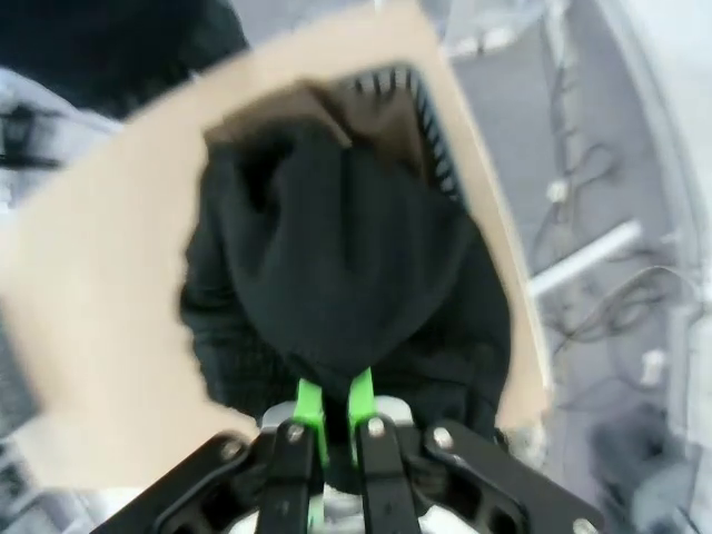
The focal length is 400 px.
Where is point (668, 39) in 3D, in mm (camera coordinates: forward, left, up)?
(928, -1098, 819)

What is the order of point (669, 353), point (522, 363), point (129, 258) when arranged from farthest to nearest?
1. point (669, 353)
2. point (129, 258)
3. point (522, 363)

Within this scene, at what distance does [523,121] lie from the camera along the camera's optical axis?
126.7cm

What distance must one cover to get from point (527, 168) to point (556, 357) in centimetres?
71.0

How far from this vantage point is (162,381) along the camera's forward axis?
1.856 ft

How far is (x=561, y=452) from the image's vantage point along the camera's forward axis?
4.716ft

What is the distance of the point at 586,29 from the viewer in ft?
3.80

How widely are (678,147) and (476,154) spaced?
132.5 cm

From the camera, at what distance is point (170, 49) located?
1.831 ft

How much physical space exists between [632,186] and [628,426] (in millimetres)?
976

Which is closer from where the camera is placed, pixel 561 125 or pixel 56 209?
pixel 56 209

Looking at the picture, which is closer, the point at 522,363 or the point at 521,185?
the point at 522,363

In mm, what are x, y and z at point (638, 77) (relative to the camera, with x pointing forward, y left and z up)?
(1153, -1089, 753)

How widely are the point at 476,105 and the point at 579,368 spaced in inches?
41.68

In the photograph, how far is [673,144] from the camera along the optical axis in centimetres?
114.5

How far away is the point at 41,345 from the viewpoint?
0.60 meters

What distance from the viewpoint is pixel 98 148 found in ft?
1.71
